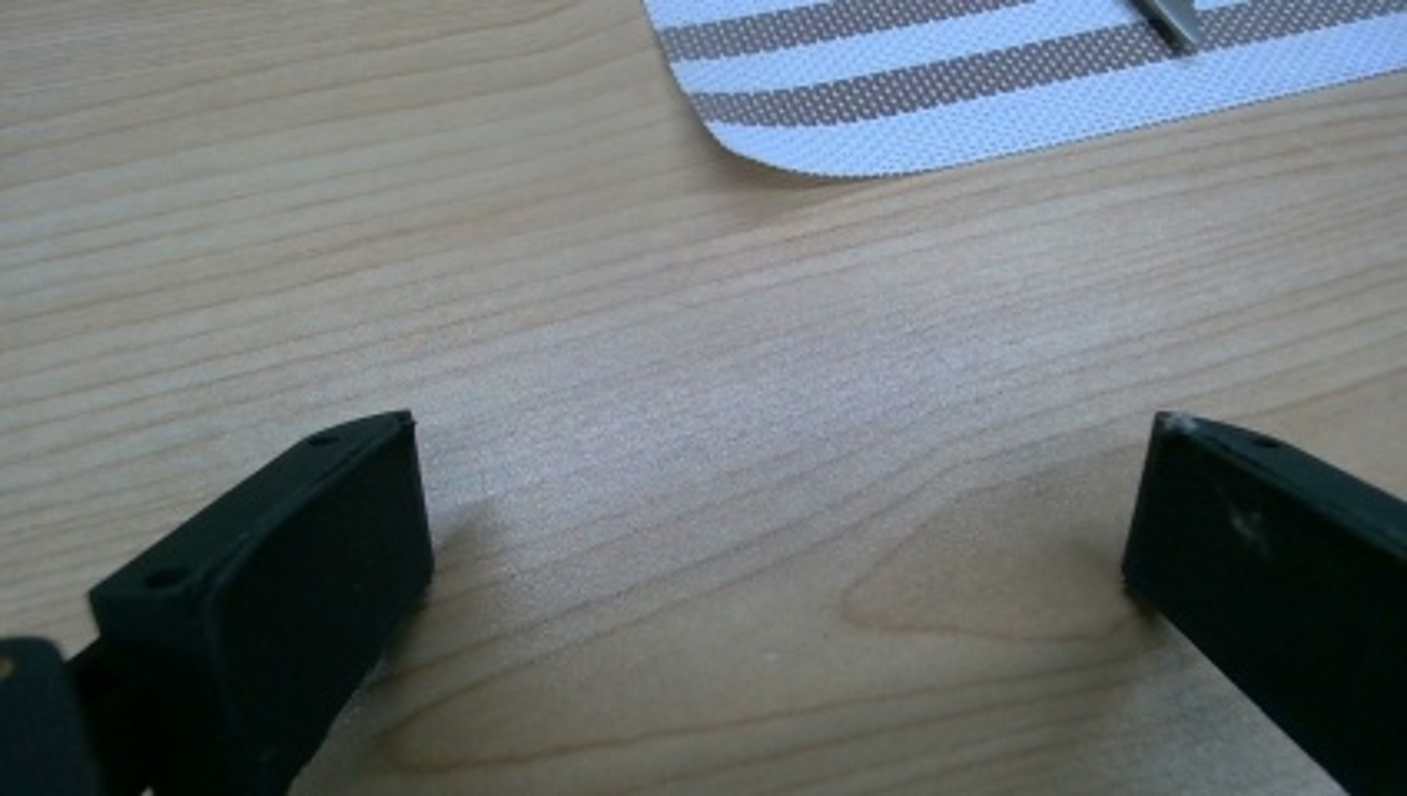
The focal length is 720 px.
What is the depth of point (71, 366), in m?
0.11
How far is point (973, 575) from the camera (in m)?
0.10
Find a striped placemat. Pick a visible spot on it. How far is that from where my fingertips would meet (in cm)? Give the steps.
Where the fingertips would meet: at (766, 447), depth ≈ 11.4 cm
Striped placemat: at (841, 87), depth ≈ 13.6 cm
Forward = object depth − fingertip depth = 13.6 − 11.4 = 2.2 cm
Right of the fingertips ≈ 1.6 cm
Down from the fingertips ≈ -6.6 cm
Total distance = √(forward² + right² + down²) = √(2.2² + 1.6² + (-6.6)²) = 7.1 cm
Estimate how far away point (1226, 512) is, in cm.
7.1
